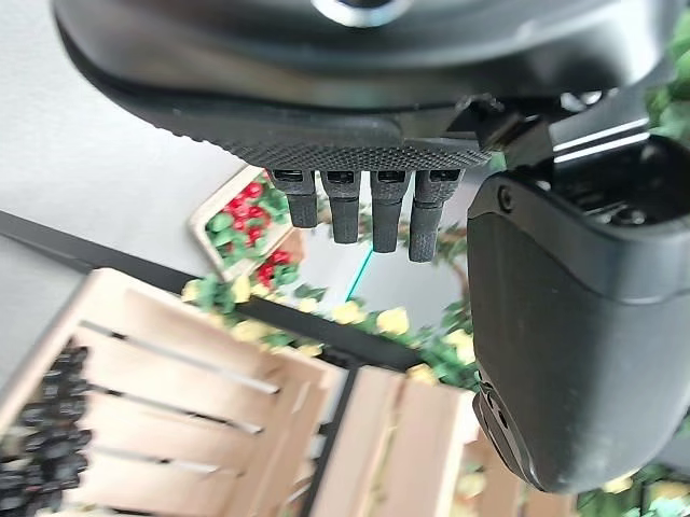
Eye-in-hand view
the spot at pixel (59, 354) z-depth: 14 in
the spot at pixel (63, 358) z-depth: 14 in
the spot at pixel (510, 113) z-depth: 2 in
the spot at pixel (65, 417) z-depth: 14 in
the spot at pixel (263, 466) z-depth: 19 in
